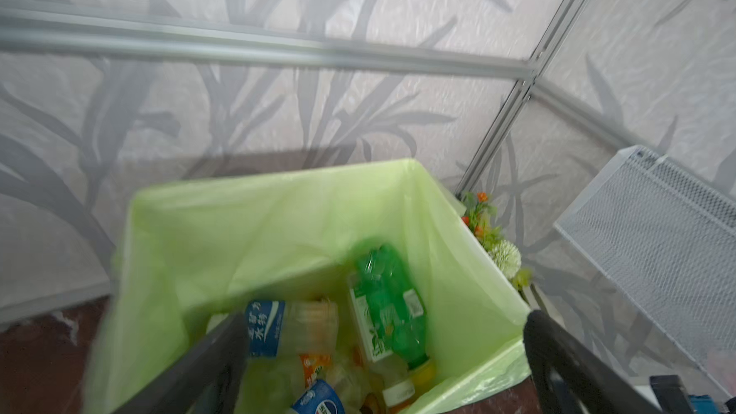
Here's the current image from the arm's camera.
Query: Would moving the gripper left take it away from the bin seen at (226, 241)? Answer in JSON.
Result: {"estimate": false}
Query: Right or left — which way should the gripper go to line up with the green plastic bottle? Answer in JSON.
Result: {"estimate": "right"}
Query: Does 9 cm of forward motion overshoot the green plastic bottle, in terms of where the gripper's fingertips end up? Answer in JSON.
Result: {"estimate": false}
